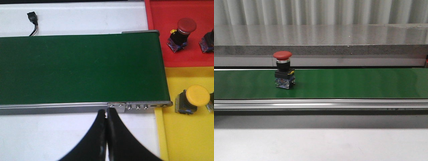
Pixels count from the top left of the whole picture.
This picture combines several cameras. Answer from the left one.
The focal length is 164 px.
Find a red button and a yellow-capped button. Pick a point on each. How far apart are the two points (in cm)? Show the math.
Red button: pixel (182, 32), depth ≈ 34.4 cm
Yellow-capped button: pixel (194, 98), depth ≈ 27.5 cm
Gap across the image ≈ 12.9 cm
Depth gap = 34.4 - 27.5 = 6.9 cm
Distance = √(gap across the image² + depth gap²) = √(12.9² + 6.9²) = 14.6 cm
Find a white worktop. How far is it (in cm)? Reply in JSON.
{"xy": [40, 137], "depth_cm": 33.2}
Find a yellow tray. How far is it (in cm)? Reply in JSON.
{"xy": [187, 134], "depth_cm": 32.2}
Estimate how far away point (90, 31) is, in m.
0.444
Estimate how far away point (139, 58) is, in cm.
32.3
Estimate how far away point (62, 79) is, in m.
0.310
